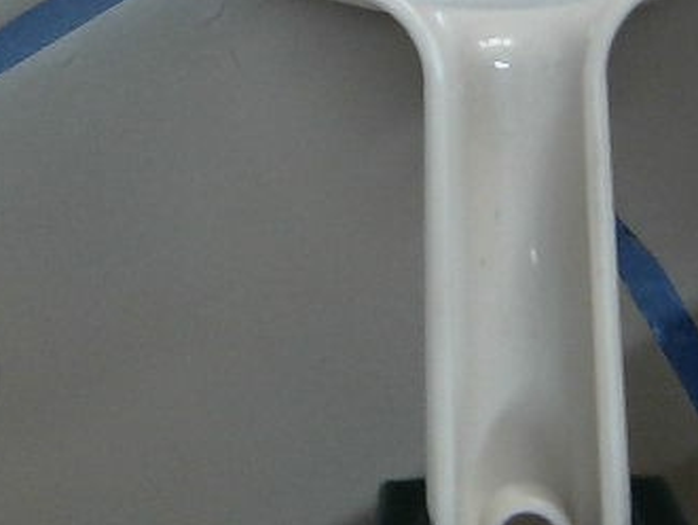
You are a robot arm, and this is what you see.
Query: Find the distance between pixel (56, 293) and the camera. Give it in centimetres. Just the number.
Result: 26
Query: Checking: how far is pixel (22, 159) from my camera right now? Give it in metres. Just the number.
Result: 0.25
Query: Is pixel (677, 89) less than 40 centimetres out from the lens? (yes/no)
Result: Yes
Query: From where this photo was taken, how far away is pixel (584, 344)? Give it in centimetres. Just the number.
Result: 15
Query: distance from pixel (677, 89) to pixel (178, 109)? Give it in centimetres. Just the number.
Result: 12
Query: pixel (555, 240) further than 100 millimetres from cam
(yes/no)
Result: Yes
